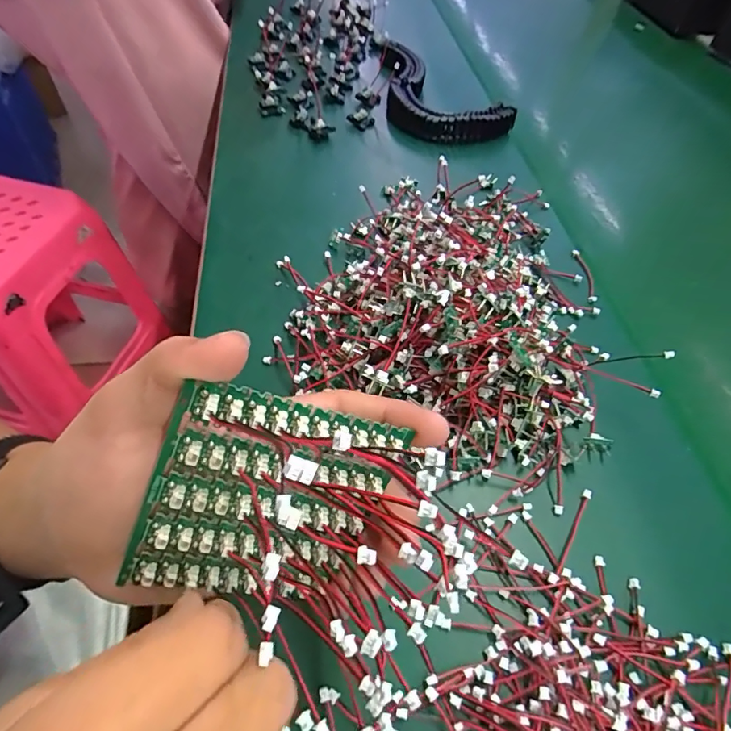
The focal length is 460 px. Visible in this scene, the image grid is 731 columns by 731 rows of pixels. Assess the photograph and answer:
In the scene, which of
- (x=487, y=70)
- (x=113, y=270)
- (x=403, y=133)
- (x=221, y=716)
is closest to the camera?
(x=221, y=716)

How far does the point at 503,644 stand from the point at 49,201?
36.43 inches

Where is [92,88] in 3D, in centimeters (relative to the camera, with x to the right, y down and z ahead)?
(-36.9, -37.4, 62.7)

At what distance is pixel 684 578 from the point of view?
0.816 ft

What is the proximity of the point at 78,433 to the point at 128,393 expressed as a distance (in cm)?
2.2

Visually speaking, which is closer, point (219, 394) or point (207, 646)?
point (207, 646)

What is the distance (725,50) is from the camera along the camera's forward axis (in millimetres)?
779

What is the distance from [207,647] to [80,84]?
30.02 inches

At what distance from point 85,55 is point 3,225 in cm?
32.9

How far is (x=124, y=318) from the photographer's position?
1.242 m

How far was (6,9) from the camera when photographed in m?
0.562

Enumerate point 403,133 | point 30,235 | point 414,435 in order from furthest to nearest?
point 30,235 > point 403,133 > point 414,435

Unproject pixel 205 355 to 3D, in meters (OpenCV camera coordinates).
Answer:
(-0.047, -0.003, 0.136)

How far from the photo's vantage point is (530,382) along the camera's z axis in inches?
10.67

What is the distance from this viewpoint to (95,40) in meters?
0.568

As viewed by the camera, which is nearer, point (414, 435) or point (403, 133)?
point (414, 435)

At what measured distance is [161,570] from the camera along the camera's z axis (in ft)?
0.550

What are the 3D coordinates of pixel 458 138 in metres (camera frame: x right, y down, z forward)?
(0.092, -0.225, 0.460)

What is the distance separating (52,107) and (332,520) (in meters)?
2.244

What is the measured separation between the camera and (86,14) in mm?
543

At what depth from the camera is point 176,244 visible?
102.7 centimetres

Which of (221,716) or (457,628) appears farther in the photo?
(457,628)

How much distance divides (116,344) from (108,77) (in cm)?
83.9
